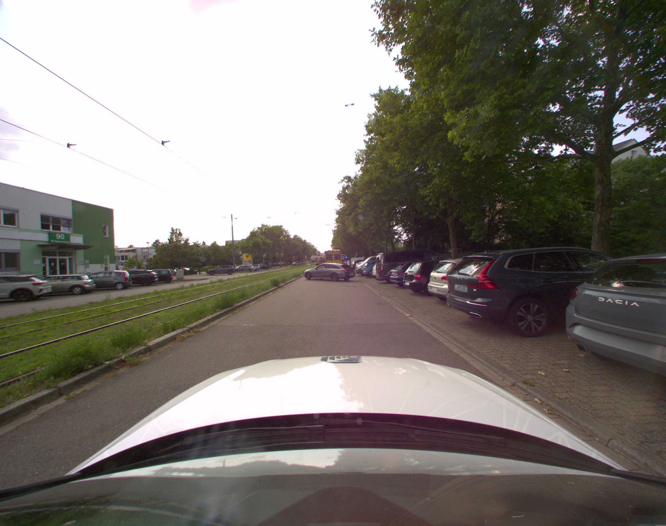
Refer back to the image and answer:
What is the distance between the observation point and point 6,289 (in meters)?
13.9

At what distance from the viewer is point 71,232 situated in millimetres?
27921

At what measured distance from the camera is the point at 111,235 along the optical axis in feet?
108

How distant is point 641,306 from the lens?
2572 millimetres

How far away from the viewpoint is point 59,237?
2643 centimetres

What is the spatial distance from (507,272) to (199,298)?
38.0 ft

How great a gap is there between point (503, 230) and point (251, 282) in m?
25.0

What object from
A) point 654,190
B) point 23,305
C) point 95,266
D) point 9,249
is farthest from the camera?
point 95,266

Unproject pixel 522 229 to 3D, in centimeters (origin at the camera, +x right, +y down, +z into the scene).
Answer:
(1843, -317, 2482)

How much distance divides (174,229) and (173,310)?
4185cm

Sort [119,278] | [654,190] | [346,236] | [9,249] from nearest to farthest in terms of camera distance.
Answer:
[119,278], [9,249], [654,190], [346,236]

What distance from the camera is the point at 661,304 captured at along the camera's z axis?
243 centimetres

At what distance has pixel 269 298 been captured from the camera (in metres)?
10.5

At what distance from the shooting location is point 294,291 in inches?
511

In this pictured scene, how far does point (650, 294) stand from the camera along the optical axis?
2.50 metres

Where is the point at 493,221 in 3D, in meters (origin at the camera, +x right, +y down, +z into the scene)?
(14.86, -3.82, 23.71)

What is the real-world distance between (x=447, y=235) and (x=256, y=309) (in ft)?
79.7

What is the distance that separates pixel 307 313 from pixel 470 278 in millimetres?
4501

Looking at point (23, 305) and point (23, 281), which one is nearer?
point (23, 305)

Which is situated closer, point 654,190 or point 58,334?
point 58,334

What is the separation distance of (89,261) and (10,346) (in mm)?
34094

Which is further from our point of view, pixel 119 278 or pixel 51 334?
pixel 119 278

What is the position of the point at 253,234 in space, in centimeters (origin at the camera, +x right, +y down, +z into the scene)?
(-1964, -633, 5844)
